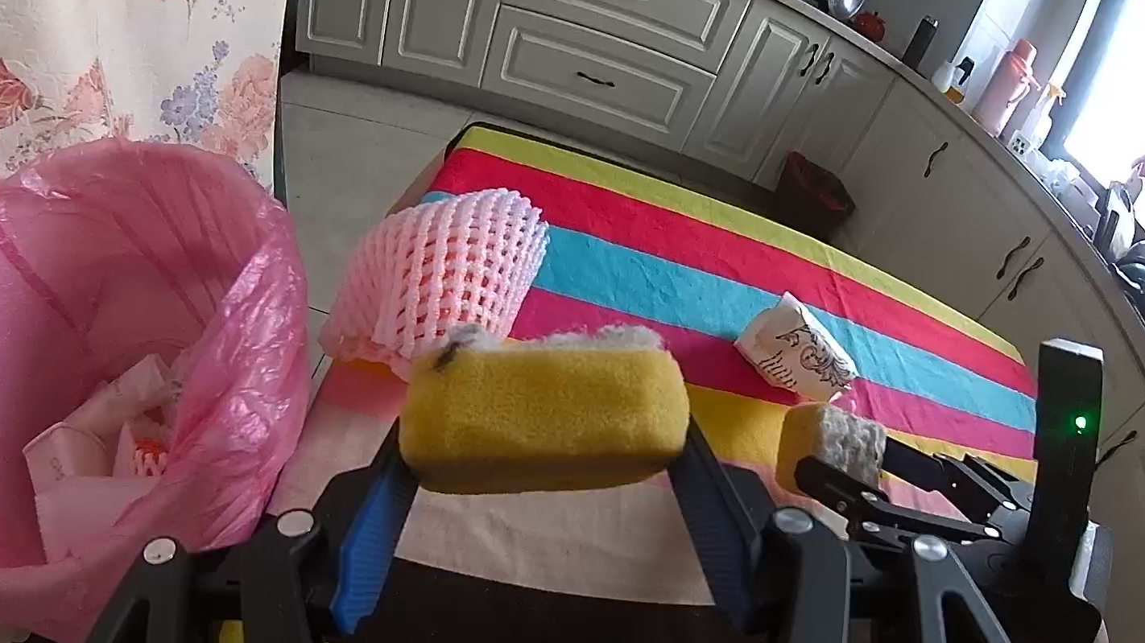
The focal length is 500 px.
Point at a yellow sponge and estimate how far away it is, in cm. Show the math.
Location: (518, 418)
Edges: (400, 422), (688, 411)
Size in pixels = √((688 - 400)² + (422 - 411)²) = 288 px
Actual size ≈ 6.0 cm
Depth = focal length · actual size / size in pixels = 500 · 6.0 / 288 = 10.4 cm
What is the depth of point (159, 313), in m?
0.264
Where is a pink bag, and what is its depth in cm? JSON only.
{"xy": [187, 244], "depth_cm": 23.6}
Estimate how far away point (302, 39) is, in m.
1.518
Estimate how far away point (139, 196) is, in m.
0.208
